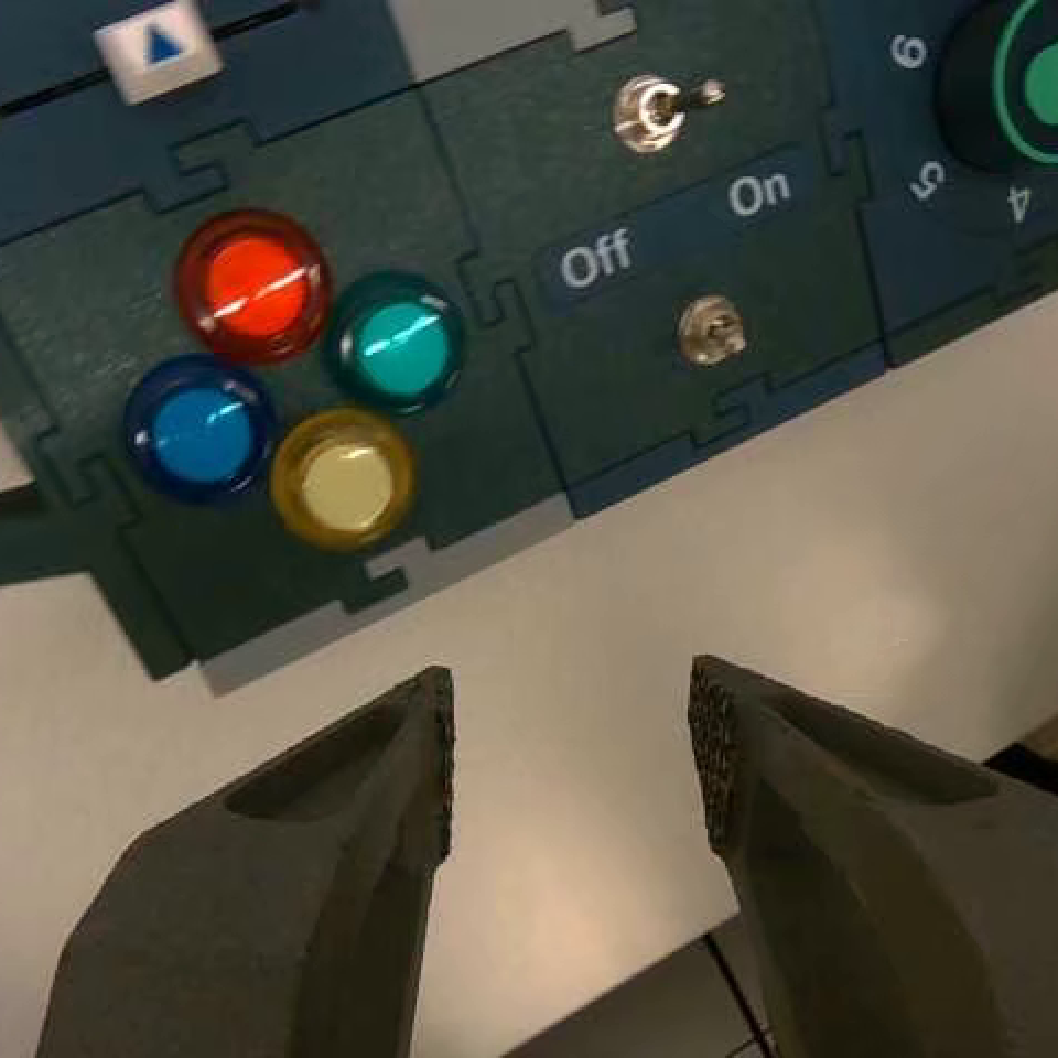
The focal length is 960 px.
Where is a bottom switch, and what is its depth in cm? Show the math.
Pixel: (713, 331)
Endpoints: (701, 296), (718, 365)
Size in pixels = sqrt((718 - 701)^2 + (365 - 296)^2) = 71 px
Real size ≈ 1.8 cm
Distance from the camera = focal length * real size / size in pixels = 960 * 1.8 / 71 = 24.3 cm
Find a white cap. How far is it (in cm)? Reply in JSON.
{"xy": [162, 45], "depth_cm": 17.7}
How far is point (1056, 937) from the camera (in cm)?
7.0
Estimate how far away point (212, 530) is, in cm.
21.9
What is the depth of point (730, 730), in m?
0.123
